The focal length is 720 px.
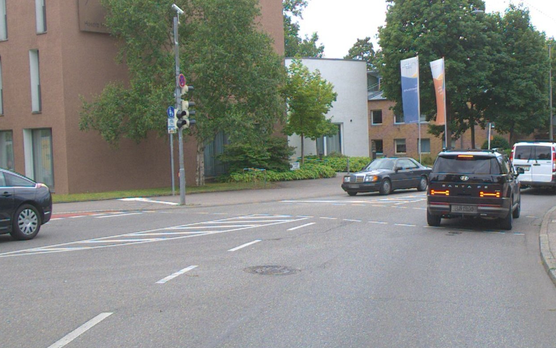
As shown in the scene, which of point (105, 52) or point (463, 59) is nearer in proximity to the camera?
point (105, 52)

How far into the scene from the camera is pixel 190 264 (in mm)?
10810

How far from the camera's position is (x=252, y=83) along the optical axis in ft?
98.4

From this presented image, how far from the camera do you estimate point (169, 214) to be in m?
20.0

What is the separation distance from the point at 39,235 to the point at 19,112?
19.9m

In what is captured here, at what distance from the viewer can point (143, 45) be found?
97.1 ft

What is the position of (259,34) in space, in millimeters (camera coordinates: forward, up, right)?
(32126, 5911, -789)

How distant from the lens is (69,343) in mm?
6327

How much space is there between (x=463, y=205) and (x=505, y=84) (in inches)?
1518

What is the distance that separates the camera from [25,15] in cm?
3232

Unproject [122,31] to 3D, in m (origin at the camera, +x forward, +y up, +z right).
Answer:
(29.35, 5.41, -6.17)

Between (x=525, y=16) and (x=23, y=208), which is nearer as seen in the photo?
(x=23, y=208)

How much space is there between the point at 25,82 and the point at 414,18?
2612cm

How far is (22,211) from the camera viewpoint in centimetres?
1422

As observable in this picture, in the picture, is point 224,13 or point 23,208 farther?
point 224,13

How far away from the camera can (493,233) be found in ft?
48.5

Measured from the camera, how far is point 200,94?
29.1 m

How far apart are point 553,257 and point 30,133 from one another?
27101mm

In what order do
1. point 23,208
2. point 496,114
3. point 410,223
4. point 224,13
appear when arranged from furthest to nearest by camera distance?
1. point 496,114
2. point 224,13
3. point 410,223
4. point 23,208

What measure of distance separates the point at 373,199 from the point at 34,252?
14.0 meters

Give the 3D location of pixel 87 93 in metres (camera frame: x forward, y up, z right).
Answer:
(31.47, 3.26, -8.07)

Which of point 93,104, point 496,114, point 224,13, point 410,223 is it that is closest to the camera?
point 410,223

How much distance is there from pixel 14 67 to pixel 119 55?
4.71 m
